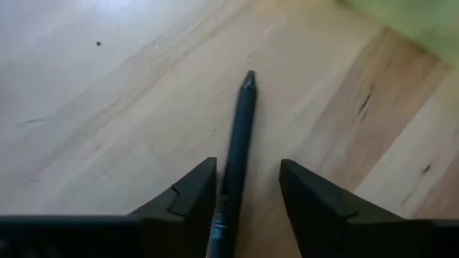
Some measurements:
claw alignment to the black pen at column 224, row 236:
13 millimeters left and 15 millimeters down
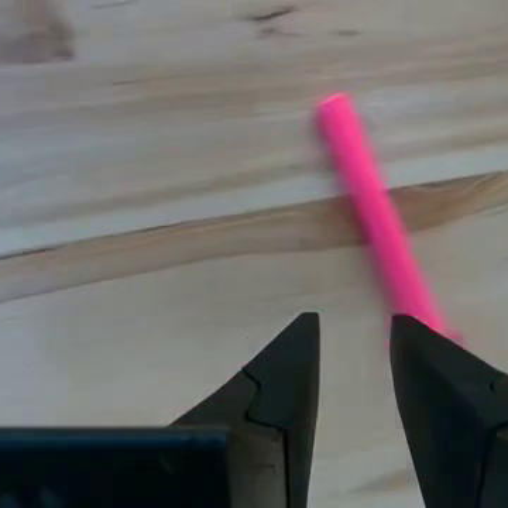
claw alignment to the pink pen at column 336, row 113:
6 millimeters left and 50 millimeters up
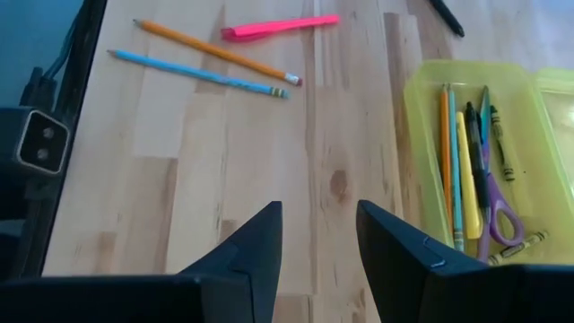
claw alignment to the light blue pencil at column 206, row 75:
99 millimeters left and 34 millimeters up
